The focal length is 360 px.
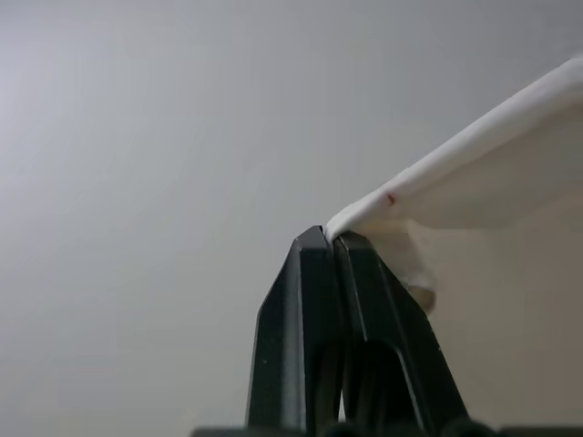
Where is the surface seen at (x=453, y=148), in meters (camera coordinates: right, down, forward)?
(0.034, -0.015, 0.075)

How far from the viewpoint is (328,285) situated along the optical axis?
69mm

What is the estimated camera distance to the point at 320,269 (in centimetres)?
7.3

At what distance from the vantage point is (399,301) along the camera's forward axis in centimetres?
6.7

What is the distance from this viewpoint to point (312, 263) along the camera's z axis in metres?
0.07

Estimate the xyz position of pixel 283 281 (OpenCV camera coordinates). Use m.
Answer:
(-0.001, 0.012, 0.073)

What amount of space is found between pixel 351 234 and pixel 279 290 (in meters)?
0.02

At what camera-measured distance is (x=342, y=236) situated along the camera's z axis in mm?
81

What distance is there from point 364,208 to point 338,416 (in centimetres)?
4.3

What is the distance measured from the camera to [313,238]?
0.08 metres

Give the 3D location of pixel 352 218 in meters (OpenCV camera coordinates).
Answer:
(0.014, 0.000, 0.082)

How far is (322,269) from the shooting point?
7.3cm

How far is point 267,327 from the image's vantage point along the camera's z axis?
0.216ft

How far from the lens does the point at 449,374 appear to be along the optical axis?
2.46 inches
